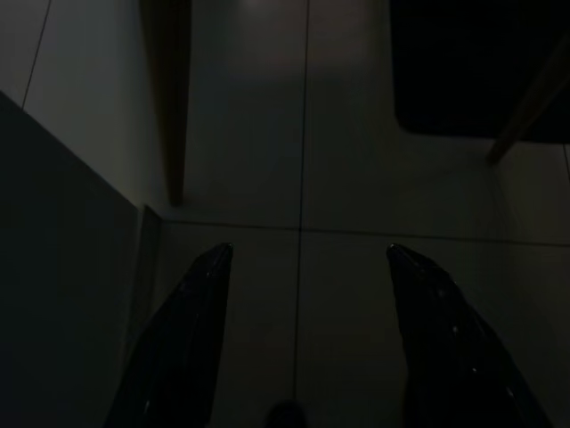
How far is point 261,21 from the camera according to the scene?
90.6 centimetres

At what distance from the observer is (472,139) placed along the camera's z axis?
0.867 metres

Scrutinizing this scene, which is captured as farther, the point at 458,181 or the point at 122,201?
the point at 458,181

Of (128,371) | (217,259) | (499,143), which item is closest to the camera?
(128,371)

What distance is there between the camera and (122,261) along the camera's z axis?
58.6 cm

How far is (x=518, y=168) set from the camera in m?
0.853

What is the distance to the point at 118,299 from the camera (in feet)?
1.922

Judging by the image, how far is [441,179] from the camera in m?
0.842

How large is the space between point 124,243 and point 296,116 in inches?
19.01

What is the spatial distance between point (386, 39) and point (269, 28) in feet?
0.991

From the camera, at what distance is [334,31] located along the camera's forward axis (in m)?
0.910

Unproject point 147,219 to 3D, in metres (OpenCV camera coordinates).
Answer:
(-0.259, 0.012, 0.677)

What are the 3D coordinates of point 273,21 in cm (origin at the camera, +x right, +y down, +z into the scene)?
(-2.6, -48.9, 90.8)

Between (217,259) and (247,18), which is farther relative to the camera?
(247,18)

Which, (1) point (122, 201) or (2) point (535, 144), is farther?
(2) point (535, 144)

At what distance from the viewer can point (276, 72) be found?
87.6 centimetres

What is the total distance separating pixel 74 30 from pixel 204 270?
3.410 feet

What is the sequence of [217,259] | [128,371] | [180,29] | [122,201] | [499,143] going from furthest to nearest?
[499,143], [122,201], [180,29], [217,259], [128,371]

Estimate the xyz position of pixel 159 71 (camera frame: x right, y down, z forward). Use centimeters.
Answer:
(-16.1, -18.4, 46.1)

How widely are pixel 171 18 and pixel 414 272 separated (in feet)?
1.294

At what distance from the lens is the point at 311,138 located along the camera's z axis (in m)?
0.840

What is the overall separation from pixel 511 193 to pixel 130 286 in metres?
0.855

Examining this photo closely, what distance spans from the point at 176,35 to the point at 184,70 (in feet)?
0.212
